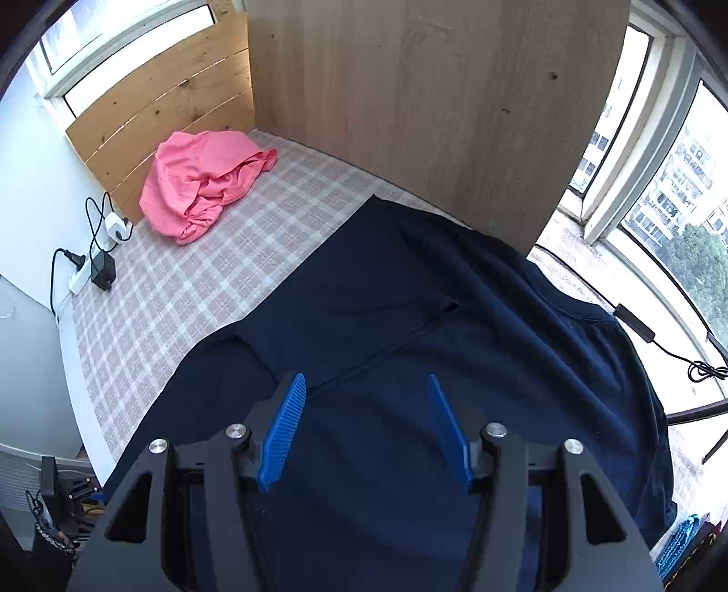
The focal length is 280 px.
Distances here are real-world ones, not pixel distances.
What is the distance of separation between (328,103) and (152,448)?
0.45 meters

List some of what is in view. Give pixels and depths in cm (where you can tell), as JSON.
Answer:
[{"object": "crumpled pink garment", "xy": [204, 182], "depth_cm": 37.3}, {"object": "checked tablecloth", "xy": [190, 291], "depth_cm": 33.8}, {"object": "navy T-shirt", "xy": [455, 365], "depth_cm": 28.3}, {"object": "black adapter", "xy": [103, 274]}, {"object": "wooden boards", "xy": [163, 114], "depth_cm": 33.5}]

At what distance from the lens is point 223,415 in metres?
0.26

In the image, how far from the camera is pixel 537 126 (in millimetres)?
194

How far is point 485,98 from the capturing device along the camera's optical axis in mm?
211

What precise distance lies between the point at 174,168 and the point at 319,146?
0.840 ft

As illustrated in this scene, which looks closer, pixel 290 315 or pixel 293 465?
pixel 293 465

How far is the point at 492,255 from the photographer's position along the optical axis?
12.22 inches

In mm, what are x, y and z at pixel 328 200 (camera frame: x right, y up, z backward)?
(-54, 154, -399)

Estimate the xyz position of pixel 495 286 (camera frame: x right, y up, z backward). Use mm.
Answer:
(155, 20, -308)

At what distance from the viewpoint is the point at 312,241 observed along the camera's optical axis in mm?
366

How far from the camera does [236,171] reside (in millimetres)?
399

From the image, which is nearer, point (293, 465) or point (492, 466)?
point (492, 466)

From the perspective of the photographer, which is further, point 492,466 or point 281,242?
point 281,242

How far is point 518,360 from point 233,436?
0.30 meters

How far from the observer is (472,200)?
30.4 cm

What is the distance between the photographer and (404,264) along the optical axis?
1.099 feet

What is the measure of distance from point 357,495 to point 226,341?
223 mm
